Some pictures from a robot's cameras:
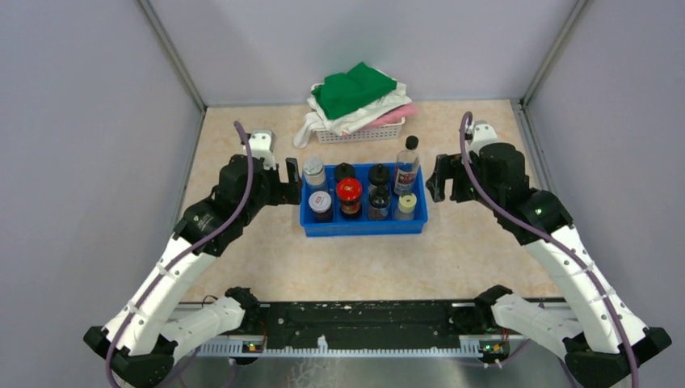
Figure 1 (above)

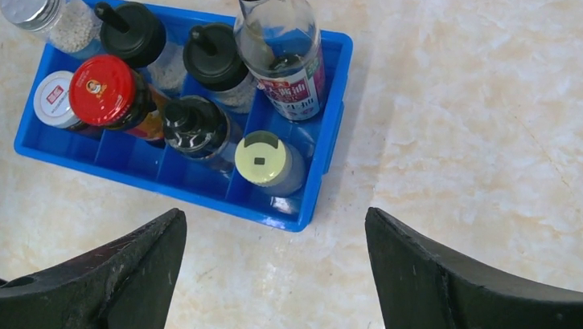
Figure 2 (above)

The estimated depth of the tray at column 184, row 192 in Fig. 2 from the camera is 34.3 centimetres.
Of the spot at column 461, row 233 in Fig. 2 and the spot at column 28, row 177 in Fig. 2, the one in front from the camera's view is the spot at column 461, row 233 in Fig. 2.
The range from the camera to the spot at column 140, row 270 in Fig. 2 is 9.9 centimetres.
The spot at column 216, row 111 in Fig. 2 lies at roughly 32.4 centimetres from the camera.
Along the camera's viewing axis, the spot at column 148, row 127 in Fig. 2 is 35.7 centimetres out.
